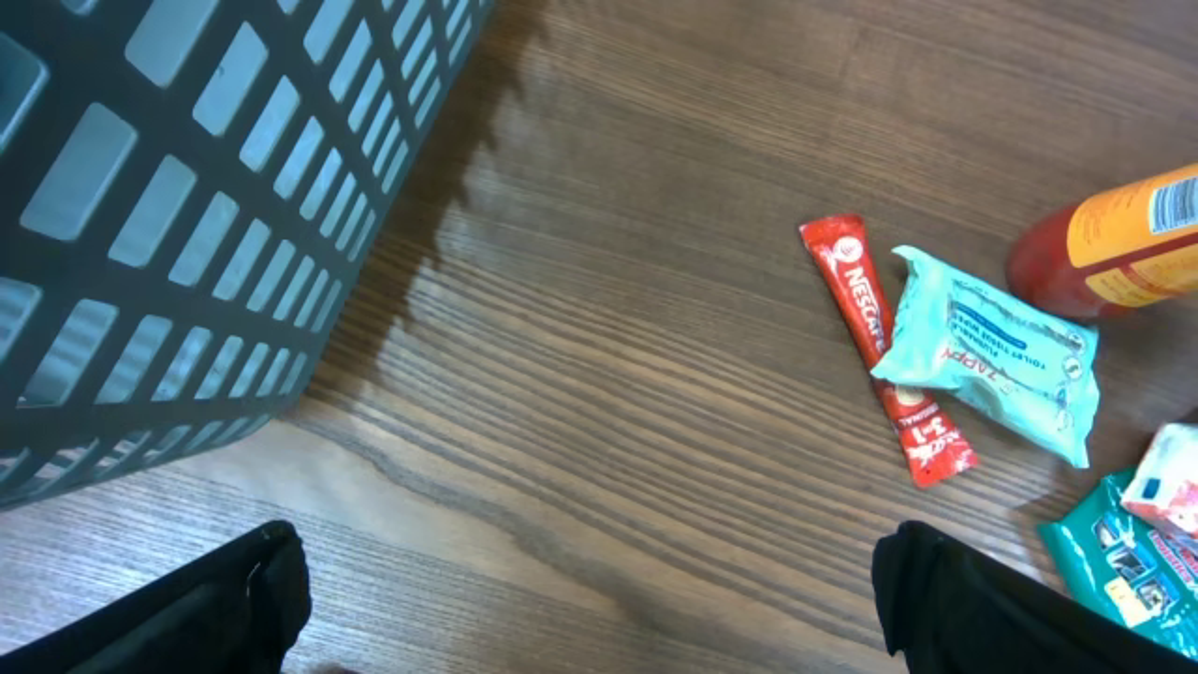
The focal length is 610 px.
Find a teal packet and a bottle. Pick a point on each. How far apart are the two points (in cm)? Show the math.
Teal packet: pixel (979, 347), depth ≈ 30.3 cm
Bottle: pixel (1105, 261), depth ≈ 28.5 cm
Offset across the image ≈ 6.4 cm
Depth offset = 30.3 − 28.5 = 1.8 cm
Distance = √(offset across the image² + depth offset²) = √(6.4² + 1.8²) = 6.6 cm
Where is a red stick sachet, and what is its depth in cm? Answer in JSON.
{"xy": [938, 450], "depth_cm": 31.7}
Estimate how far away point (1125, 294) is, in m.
0.29
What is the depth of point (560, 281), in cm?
33.1
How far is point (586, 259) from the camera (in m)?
0.33
